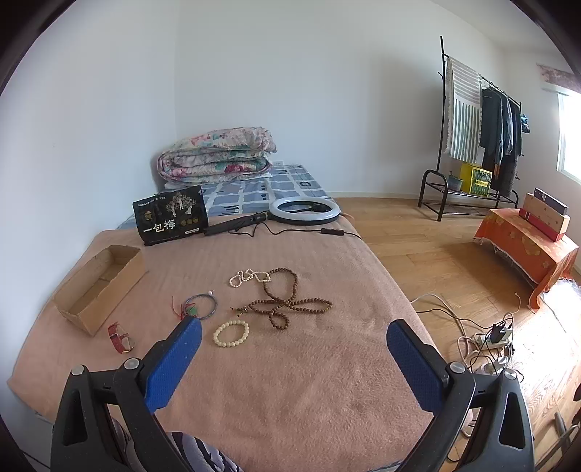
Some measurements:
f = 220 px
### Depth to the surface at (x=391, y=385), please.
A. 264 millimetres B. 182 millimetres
A.

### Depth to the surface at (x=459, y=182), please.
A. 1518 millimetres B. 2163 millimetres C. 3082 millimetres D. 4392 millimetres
A.

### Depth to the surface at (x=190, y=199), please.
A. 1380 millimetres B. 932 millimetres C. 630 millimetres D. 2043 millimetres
C.

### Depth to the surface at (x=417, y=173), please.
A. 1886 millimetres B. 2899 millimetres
A.

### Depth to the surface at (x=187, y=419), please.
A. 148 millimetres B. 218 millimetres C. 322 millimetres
B.

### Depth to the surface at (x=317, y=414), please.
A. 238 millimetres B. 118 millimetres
A.

